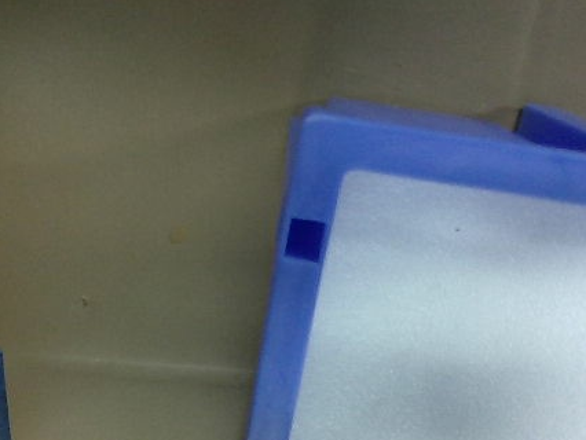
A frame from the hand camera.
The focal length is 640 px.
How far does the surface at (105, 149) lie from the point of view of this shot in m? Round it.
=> Around 0.28 metres.
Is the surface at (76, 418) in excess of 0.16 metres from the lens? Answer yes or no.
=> yes
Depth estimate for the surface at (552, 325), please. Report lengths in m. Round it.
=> It's 0.29 metres away.
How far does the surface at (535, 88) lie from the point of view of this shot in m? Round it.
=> Maybe 0.27 metres.
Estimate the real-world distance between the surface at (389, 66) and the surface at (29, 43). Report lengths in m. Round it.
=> The distance is about 0.15 metres.
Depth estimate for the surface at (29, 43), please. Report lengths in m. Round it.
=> I'd say 0.27 metres.
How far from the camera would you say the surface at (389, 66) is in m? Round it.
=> Maybe 0.27 metres.
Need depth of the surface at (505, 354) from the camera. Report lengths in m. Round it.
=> It's 0.30 metres away.
